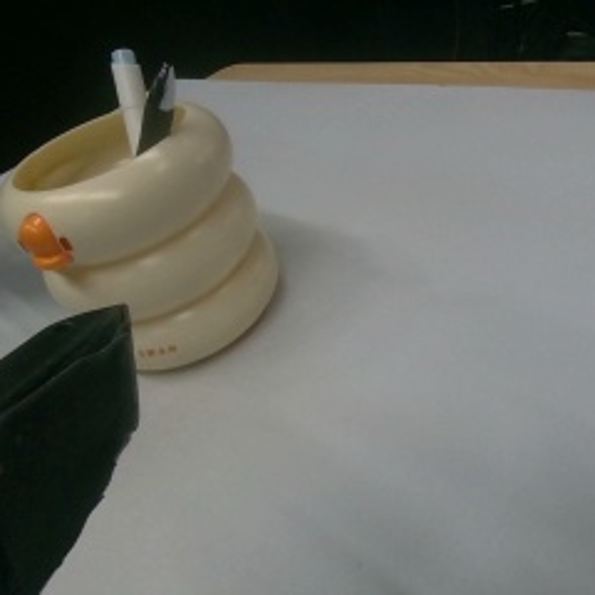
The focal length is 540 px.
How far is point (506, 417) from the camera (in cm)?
19.4
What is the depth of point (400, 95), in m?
0.446
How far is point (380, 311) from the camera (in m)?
0.253
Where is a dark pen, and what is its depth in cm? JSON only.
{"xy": [157, 117], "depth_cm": 20.8}
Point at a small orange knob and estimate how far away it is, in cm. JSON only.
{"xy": [48, 249], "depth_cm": 19.8}
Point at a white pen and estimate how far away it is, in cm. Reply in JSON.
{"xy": [127, 78], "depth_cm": 24.5}
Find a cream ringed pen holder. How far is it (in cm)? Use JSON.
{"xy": [142, 239], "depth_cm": 20.7}
